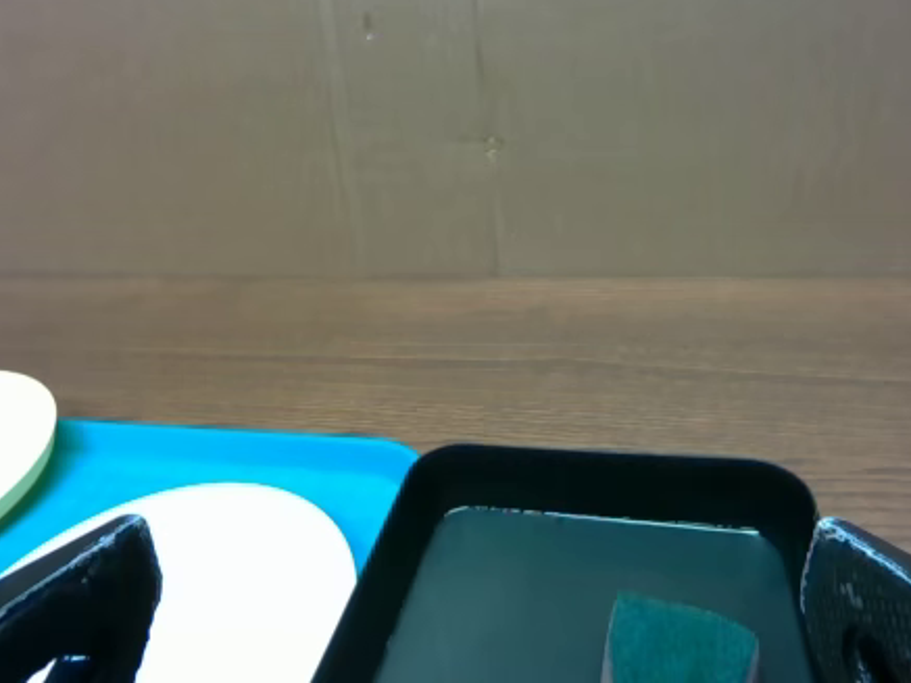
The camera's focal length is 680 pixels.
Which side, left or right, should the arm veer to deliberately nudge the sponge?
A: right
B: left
A: right

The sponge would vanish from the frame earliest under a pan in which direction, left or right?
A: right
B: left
B: left

